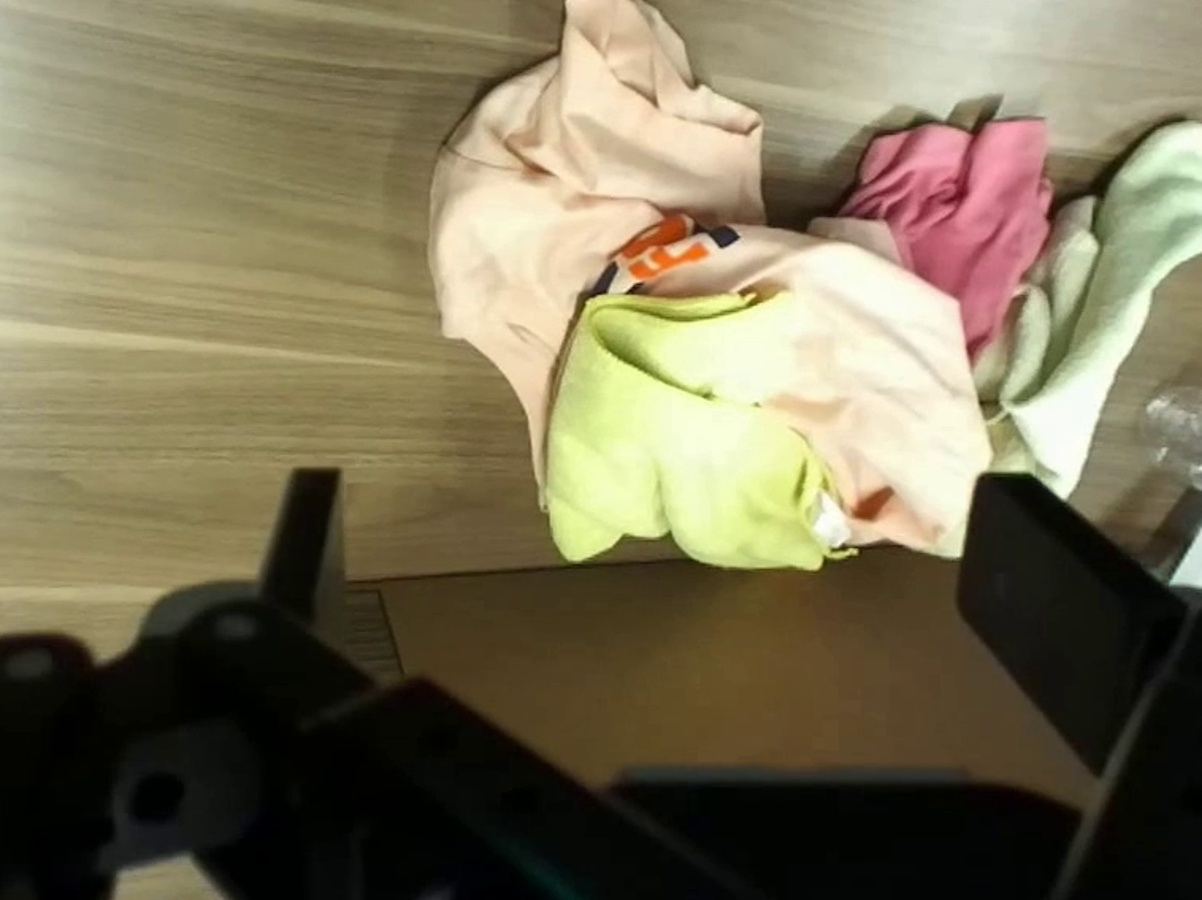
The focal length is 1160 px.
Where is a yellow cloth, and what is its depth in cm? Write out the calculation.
Position in the image: (676, 460)
Opposite edges: (547, 430), (792, 430)
Size in the image = 792 − 547 = 245 px
Physical size ≈ 12.9 cm
Depth = focal length × physical size ÷ size in the image = 1160 × 12.9 ÷ 245 = 61.1 cm
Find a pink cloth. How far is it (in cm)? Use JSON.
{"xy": [950, 183], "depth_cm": 61.9}
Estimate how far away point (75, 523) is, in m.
0.62
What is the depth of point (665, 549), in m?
0.73
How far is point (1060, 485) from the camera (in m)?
0.65
